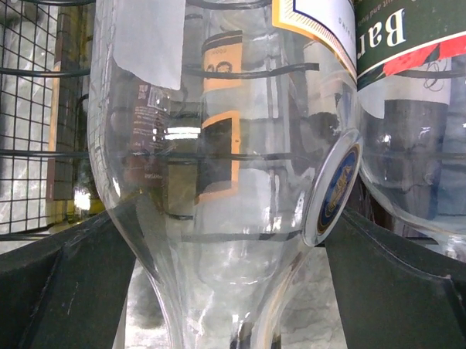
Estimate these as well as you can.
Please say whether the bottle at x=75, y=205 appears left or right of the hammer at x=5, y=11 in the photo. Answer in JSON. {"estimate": "right"}
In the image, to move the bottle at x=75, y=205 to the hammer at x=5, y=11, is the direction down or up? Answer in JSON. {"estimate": "up"}
